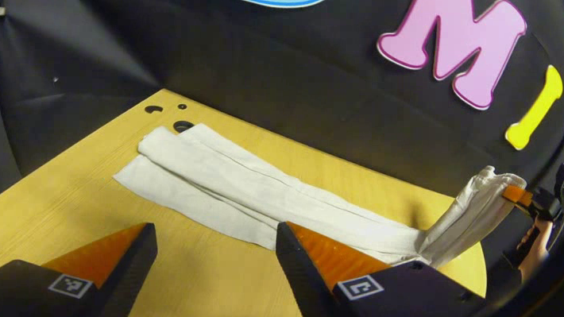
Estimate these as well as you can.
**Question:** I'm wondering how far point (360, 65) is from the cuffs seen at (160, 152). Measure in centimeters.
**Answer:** 43.1

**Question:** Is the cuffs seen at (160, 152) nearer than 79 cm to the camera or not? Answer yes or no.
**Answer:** yes

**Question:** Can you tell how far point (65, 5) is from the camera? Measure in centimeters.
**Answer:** 32.7

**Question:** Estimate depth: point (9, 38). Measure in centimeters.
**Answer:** 26.6

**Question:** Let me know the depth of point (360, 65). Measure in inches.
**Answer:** 18.0

